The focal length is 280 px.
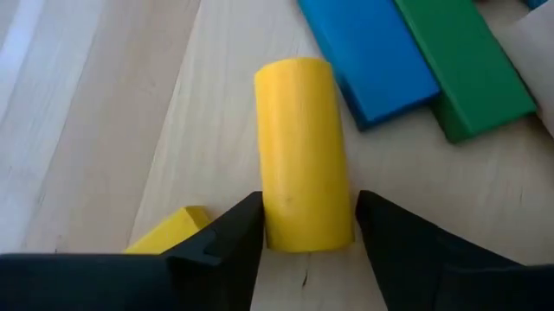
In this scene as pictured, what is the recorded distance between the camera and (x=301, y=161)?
8.3 cm

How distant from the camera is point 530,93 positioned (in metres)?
0.092

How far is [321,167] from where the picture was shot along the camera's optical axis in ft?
0.274

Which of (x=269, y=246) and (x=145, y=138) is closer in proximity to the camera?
(x=269, y=246)

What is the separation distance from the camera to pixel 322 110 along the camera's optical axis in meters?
0.085

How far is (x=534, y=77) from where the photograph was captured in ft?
0.292

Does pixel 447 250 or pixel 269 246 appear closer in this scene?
pixel 447 250

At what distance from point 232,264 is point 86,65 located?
4.50 inches

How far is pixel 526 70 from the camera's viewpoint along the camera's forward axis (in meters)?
0.091

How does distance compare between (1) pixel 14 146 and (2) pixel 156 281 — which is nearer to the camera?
(2) pixel 156 281

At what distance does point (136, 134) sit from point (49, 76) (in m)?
0.051

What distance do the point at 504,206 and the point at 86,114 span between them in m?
0.166

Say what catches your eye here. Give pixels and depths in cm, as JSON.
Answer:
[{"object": "yellow wooden cylinder", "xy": [302, 150], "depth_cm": 8.3}]

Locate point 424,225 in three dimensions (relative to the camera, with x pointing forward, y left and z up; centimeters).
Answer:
(7.5, -3.9, -1.8)

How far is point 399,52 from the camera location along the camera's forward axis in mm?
92

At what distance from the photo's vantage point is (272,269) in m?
0.103

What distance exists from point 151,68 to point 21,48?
0.215 feet

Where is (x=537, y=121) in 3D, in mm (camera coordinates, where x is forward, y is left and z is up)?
(98, -91, 13)
